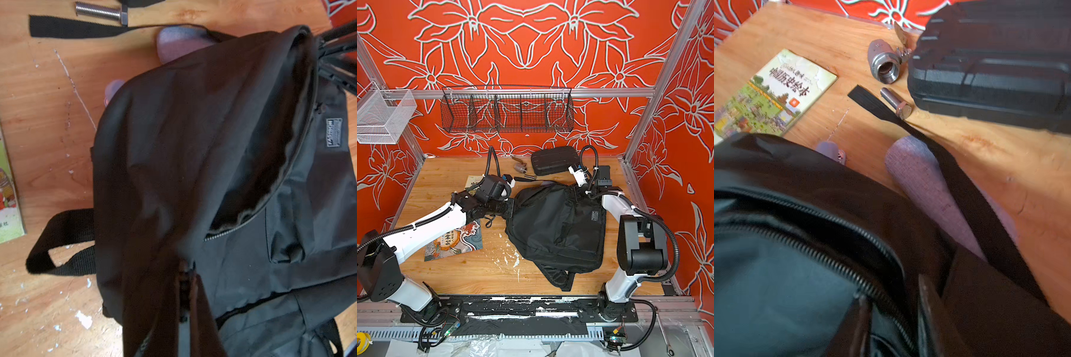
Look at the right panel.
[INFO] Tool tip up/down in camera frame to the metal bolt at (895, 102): up
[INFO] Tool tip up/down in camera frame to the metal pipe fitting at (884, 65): up
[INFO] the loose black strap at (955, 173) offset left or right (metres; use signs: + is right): +0.06
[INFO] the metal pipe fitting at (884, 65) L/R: left
